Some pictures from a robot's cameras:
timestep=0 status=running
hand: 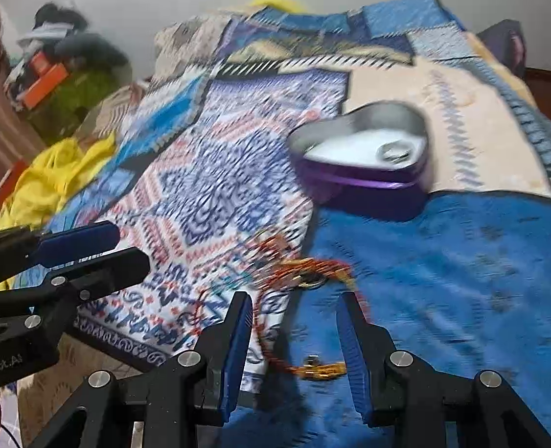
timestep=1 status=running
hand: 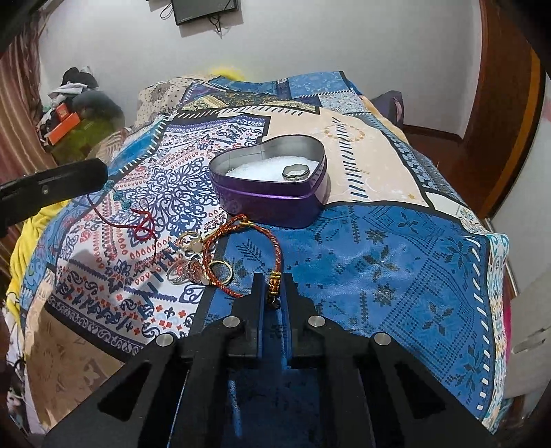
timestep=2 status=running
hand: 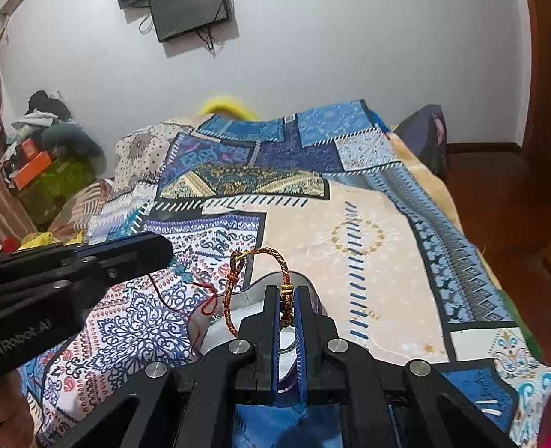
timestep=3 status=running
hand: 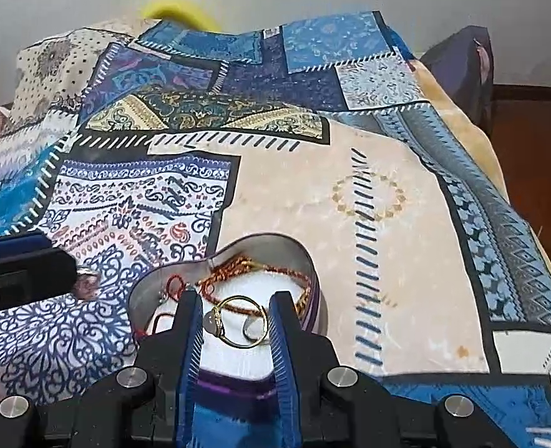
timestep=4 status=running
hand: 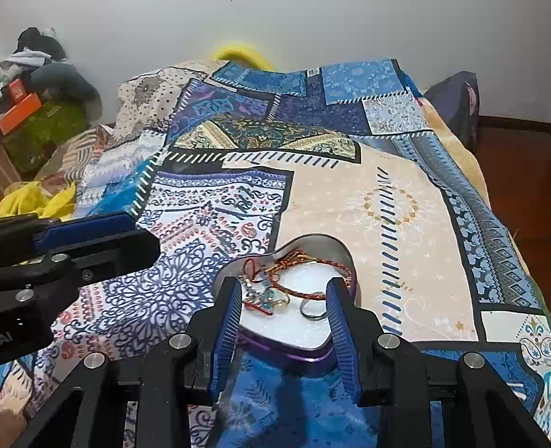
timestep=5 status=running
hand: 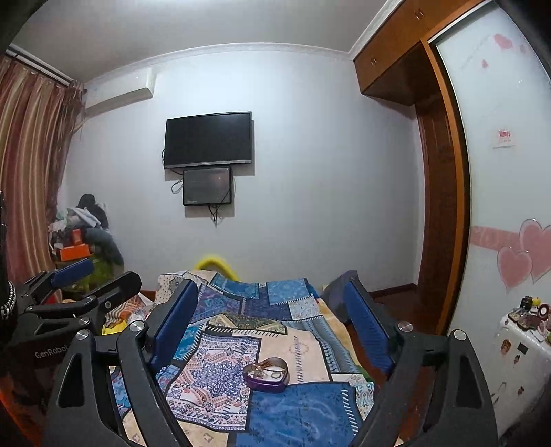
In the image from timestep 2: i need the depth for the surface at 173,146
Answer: 23.2 inches.
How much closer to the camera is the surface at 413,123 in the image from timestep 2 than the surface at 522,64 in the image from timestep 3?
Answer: 7.3 inches.
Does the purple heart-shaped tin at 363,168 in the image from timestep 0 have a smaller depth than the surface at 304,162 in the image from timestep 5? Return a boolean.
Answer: True
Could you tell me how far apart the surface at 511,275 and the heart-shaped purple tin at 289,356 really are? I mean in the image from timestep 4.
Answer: 7.9 inches.
